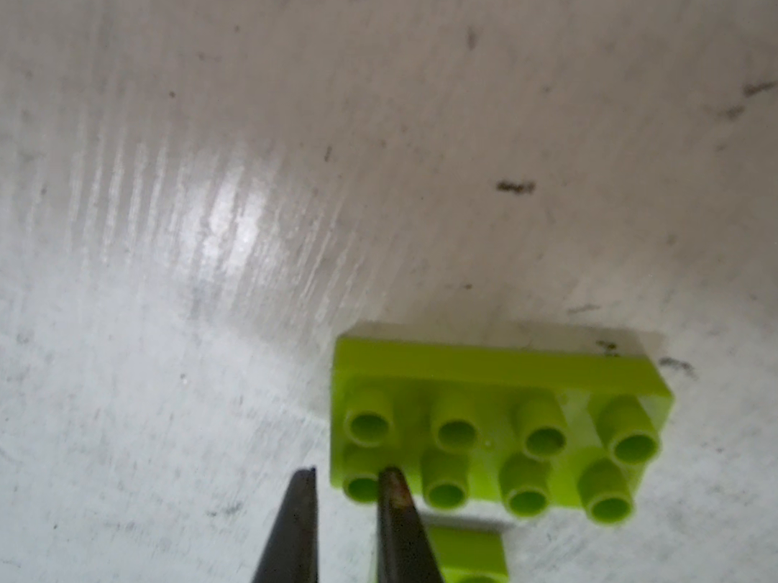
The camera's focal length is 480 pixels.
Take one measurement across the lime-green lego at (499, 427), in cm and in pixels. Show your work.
Actual span ≈ 3.1 cm
Opposite edges: (494, 500), (505, 348)
Span in pixels = sqrt((505 - 494)^2 + (500 - 348)^2) = 152 px
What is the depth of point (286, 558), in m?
0.074
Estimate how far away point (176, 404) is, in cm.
11.0
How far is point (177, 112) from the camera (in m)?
0.082
